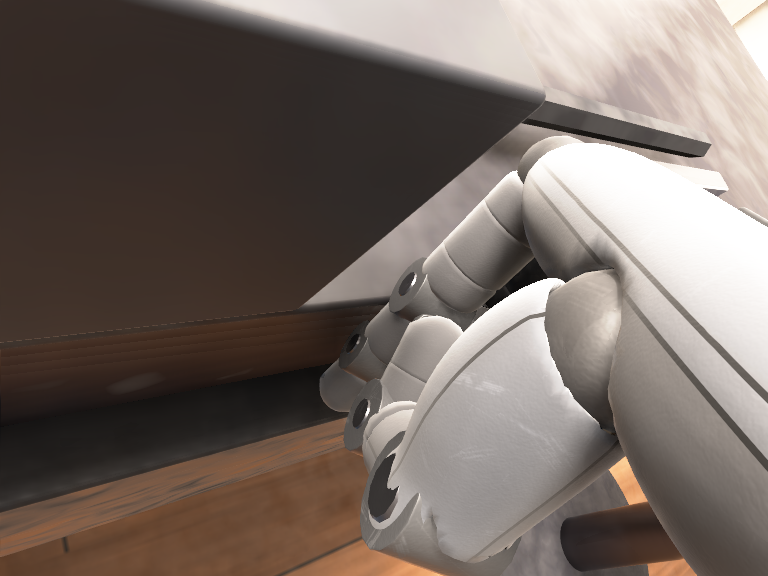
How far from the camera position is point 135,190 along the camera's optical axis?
7.4 cm

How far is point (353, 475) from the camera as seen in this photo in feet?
3.364

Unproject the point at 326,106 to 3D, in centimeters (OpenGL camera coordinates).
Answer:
(-0.7, 2.2, -7.2)

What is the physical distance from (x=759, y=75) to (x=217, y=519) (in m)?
0.924

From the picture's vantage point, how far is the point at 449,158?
9.6 cm

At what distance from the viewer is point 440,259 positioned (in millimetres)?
147

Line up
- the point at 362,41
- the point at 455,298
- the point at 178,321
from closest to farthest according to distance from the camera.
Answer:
the point at 362,41 → the point at 178,321 → the point at 455,298

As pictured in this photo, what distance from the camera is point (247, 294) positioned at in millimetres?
121

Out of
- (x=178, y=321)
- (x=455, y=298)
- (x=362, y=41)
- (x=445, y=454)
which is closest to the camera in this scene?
(x=362, y=41)

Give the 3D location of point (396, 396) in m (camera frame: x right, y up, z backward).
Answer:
(0.003, -0.025, -0.138)

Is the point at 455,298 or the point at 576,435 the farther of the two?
the point at 455,298

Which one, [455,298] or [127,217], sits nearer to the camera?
[127,217]

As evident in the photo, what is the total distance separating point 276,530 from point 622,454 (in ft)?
2.974

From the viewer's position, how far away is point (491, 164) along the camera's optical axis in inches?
9.18

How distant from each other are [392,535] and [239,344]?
0.070 m

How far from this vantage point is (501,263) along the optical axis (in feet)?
0.460

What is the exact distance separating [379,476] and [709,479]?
0.212ft

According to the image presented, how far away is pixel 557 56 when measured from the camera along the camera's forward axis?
330 mm

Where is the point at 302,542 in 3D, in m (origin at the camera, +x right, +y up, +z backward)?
(-0.126, -0.395, -0.918)

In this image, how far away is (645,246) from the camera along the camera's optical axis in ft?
0.271

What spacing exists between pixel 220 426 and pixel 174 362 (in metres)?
0.043

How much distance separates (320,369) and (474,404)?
0.131 m

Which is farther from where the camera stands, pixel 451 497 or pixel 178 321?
pixel 178 321
